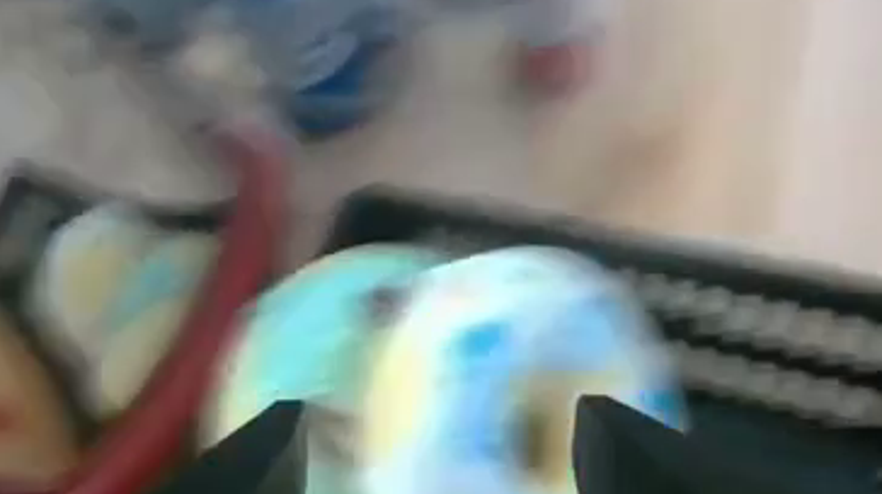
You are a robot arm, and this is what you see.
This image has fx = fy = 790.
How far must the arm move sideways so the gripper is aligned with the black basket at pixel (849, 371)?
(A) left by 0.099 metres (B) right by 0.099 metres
B
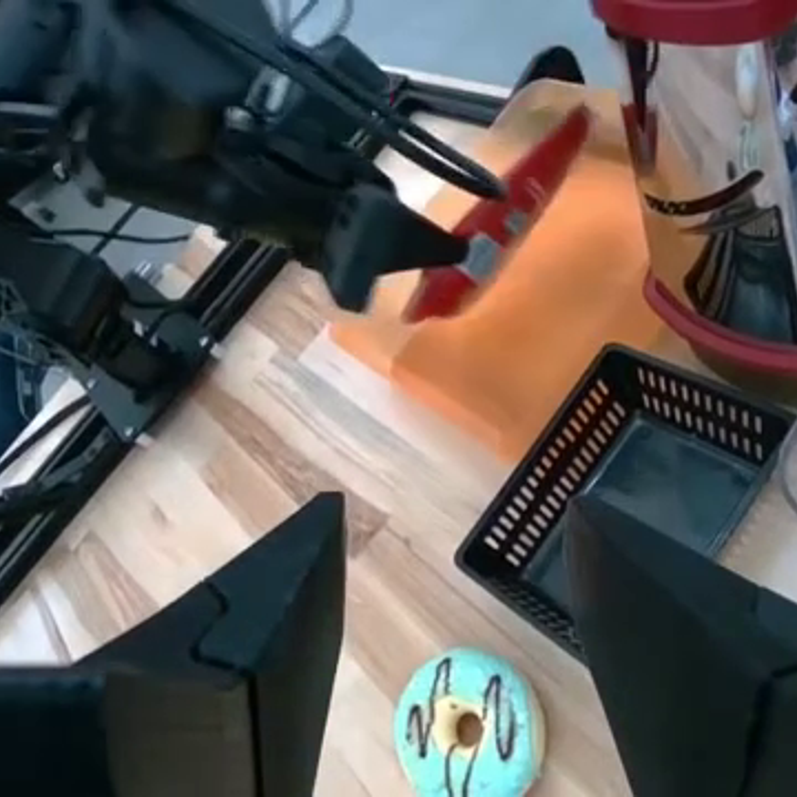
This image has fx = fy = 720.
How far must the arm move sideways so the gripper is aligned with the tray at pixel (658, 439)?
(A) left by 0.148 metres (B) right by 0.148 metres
B
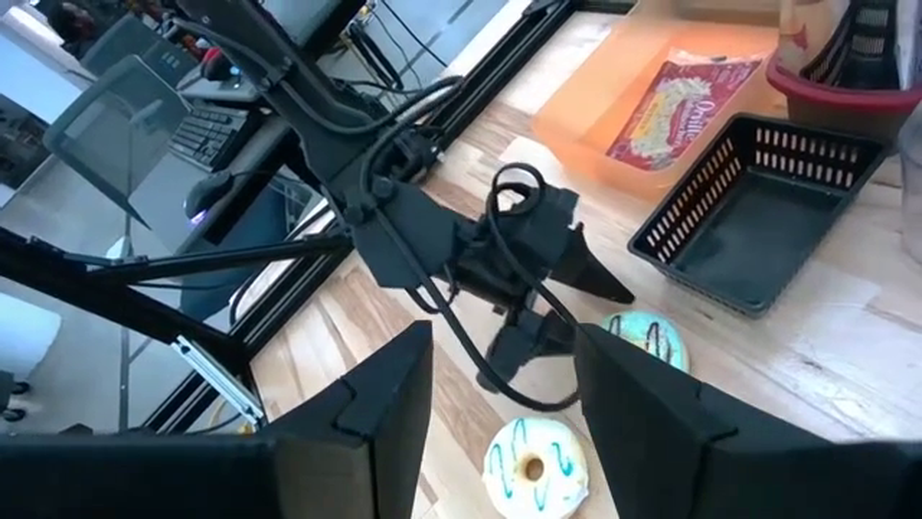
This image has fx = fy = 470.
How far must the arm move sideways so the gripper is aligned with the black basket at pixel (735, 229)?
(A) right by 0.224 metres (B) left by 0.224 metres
A
